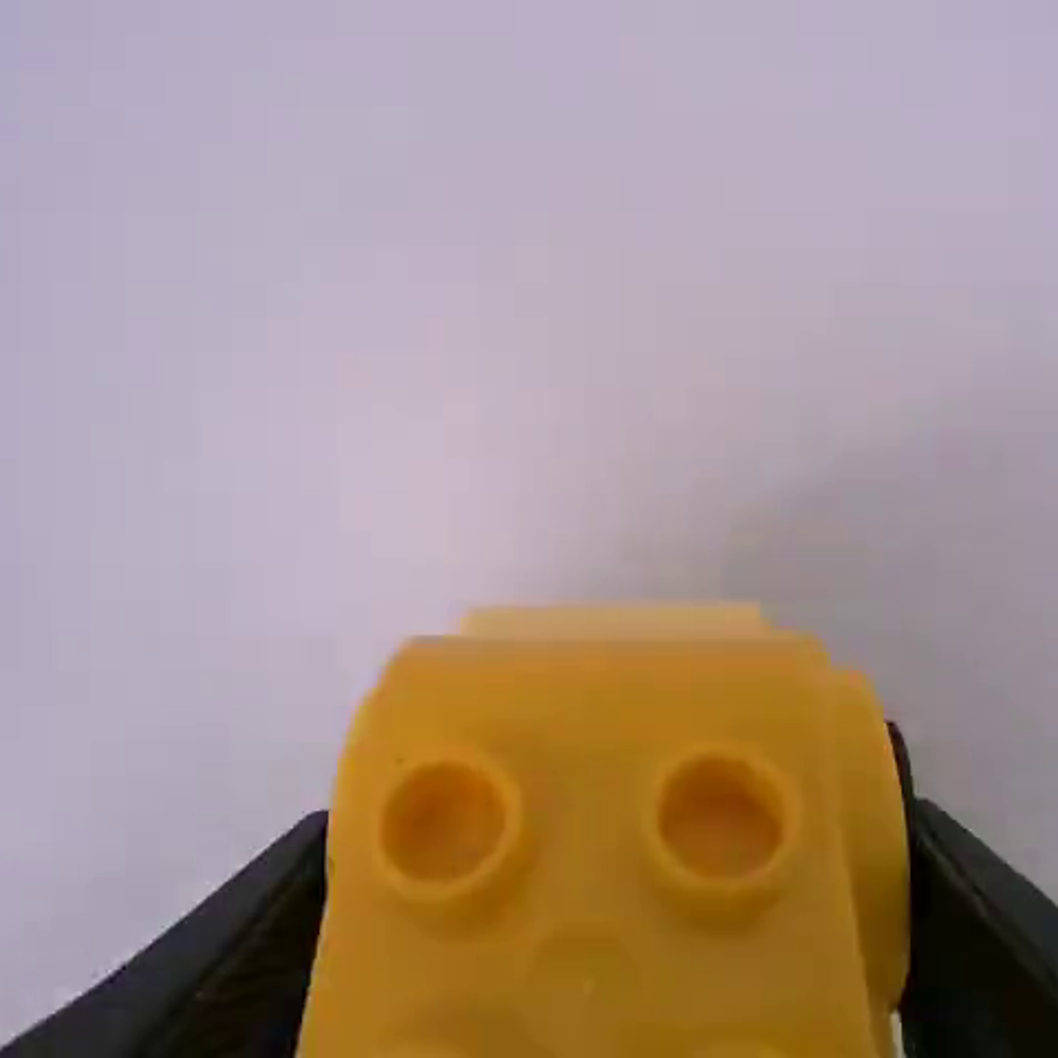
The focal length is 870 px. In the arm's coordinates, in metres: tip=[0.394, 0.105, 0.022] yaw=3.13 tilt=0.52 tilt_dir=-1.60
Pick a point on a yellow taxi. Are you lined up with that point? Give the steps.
Yellow taxi: at (576, 981)
Going straight down, the gripper lands at: (628, 856)
Gap right in the picture ~ -0.004 m
Gap up in the picture ~ 0.002 m
Picture right, in the arm's axes = (cos(yaw), sin(yaw)) = (cos(3.13), sin(3.13)) = (-1.000, 0.012)
Picture up, in the arm's axes = (-sin(yaw), cos(yaw)) = (-0.012, -1.000)
Move = gap right * picture right + gap up * picture up = -0.004 * (-1.000, 0.012) + 0.002 * (-0.012, -1.000) = (0.004, -0.002) m
Target = tip + move = (0.394, 0.105) + (0.004, -0.002) = (0.398, 0.103) m
Distance to move = sqrt(0.004**2 + (-0.002)**2) = 0.004 m
Lined up (within 0.02 m)? 0.004 < 0.02, so yes
